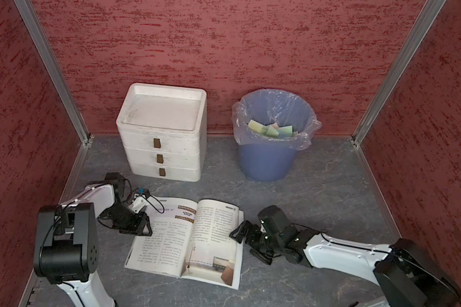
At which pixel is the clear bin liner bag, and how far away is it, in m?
(261, 106), 1.006 m
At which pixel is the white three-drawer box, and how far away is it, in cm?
(163, 130), 90.4 cm
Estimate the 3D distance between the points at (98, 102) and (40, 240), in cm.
75.5
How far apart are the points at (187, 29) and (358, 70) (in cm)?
62.1
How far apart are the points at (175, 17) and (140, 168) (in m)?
0.523
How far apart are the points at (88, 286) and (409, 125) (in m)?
1.058
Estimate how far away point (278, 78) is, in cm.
104.7
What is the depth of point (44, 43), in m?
0.921
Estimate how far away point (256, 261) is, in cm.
89.4
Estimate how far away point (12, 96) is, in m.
0.813
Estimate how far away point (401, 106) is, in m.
1.005
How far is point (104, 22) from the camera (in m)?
0.894
